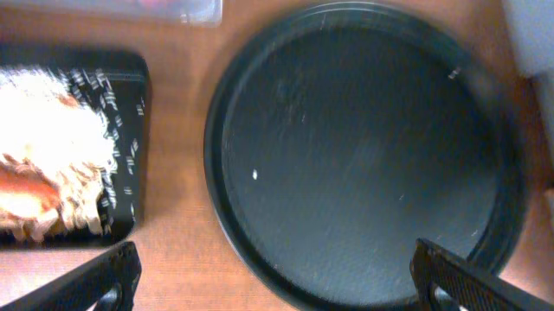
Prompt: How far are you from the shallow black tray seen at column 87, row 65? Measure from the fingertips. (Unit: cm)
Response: 31

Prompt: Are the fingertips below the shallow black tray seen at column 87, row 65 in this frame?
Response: yes

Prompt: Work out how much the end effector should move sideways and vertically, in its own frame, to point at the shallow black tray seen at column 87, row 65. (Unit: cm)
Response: left: 20, up: 3

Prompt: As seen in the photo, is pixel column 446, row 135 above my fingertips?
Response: yes

